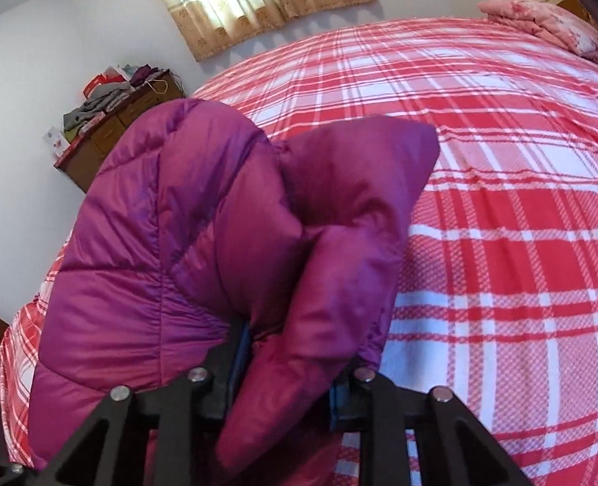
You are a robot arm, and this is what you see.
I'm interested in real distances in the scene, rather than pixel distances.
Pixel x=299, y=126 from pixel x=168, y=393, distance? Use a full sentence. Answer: Between pixel x=299, y=126 and pixel x=168, y=393, the distance is 300 millimetres.
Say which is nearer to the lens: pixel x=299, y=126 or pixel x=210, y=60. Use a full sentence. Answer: Of pixel x=299, y=126 and pixel x=210, y=60, the camera is closer to pixel x=299, y=126.
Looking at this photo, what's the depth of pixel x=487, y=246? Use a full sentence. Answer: Pixel x=487, y=246 lies at roughly 124 millimetres from the camera.
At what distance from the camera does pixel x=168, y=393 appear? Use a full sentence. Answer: The camera sees pixel x=168, y=393 at a depth of 63 millimetres.
